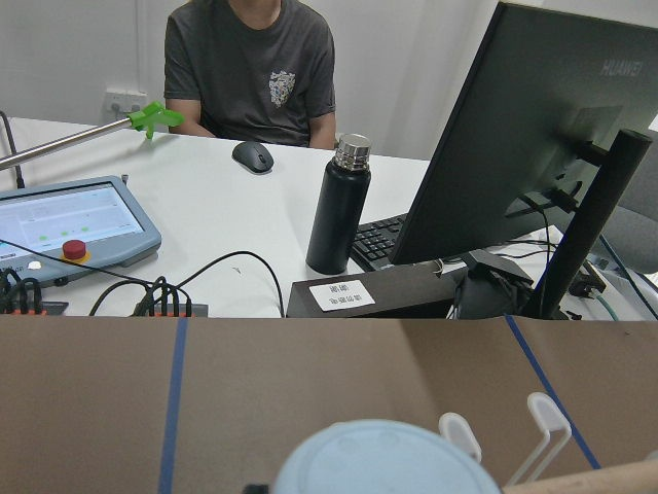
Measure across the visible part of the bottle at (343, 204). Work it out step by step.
Real span ~ 6.5 cm
Edge pixels: (319, 199), (361, 209)
Span in the image = sqrt((361 - 319)**2 + (209 - 199)**2) = 43 px
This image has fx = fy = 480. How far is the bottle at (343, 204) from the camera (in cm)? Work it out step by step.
Distance from the camera = focal length * real span / span in the image = 480 * 6.5 / 43 = 72.6 cm
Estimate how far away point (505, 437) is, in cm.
46.6
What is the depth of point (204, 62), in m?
1.236
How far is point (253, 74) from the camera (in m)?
1.275
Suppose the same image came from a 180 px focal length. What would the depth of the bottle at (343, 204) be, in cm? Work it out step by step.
Distance from the camera = focal length * real span / span in the image = 180 * 6.5 / 43 = 27.2 cm
